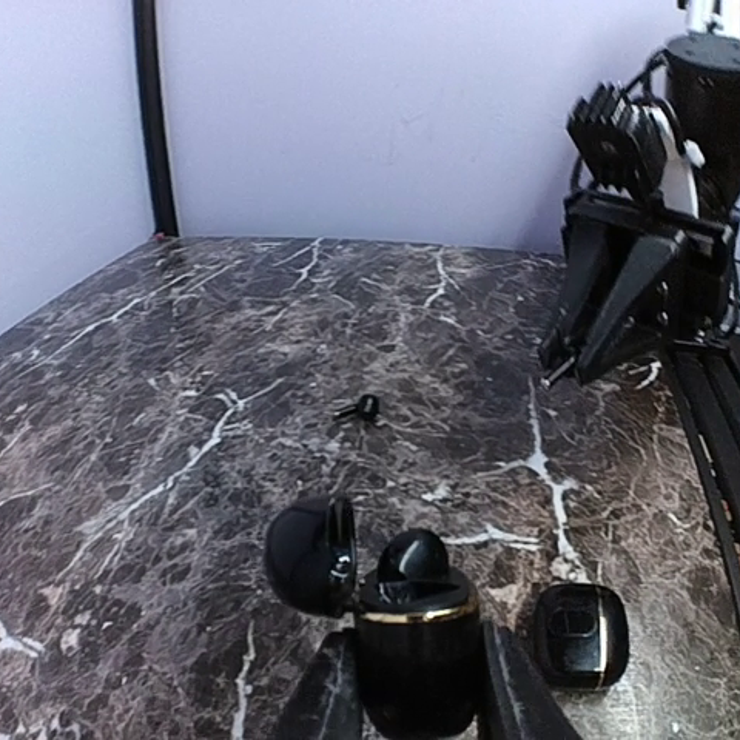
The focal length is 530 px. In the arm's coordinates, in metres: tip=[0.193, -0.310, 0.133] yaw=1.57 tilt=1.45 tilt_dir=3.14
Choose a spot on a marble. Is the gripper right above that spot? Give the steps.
Marble: pixel (236, 478)
Spot straight below the gripper: (421, 652)
Error right in the image ≈ -0.112 m
Error up in the image ≈ 0.184 m
Image right, in the arm's axes = (cos(yaw), sin(yaw)) = (cos(1.57), sin(1.57)) = (0.001, 1.000)
Image up, in the arm's axes = (-sin(yaw), cos(yaw)) = (-1.000, 0.001)
Move = error right × image right + error up × image up = -0.112 × (0.001, 1.000) + 0.184 × (-1.000, 0.001) = (-0.184, -0.112) m
Target = tip + move = (0.193, -0.310) + (-0.184, -0.112) = (0.009, -0.422) m
Distance to move = √((-0.184)² + (-0.112)²) = 0.215 m
Lined up (within 0.02 m)? 0.215 ≥ 0.02, so no
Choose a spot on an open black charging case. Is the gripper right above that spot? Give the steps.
Open black charging case: pixel (412, 609)
Spot straight below the gripper: (421, 652)
Error right in the image ≈ -0.001 m
Error up in the image ≈ -0.005 m (measured parallel to the ground, though from here the point appears above the landing spot)
Image right, in the arm's axes = (cos(yaw), sin(yaw)) = (cos(1.57), sin(1.57)) = (0.001, 1.000)
Image up, in the arm's axes = (-sin(yaw), cos(yaw)) = (-1.000, 0.001)
Move = error right × image right + error up × image up = -0.001 × (0.001, 1.000) + (-0.005) × (-1.000, 0.001) = (0.005, -0.001) m
Target = tip + move = (0.193, -0.310) + (0.005, -0.001) = (0.198, -0.311) m
Distance to move = √(0.005² + (-0.001)²) = 0.005 m
Lined up (within 0.02 m)? 0.005 < 0.02, so yes
